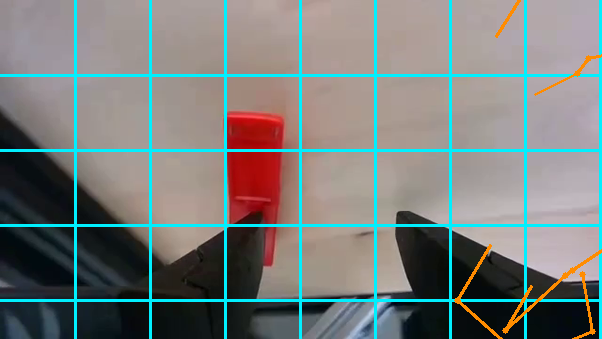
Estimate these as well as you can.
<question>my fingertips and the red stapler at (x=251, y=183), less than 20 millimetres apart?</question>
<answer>No</answer>
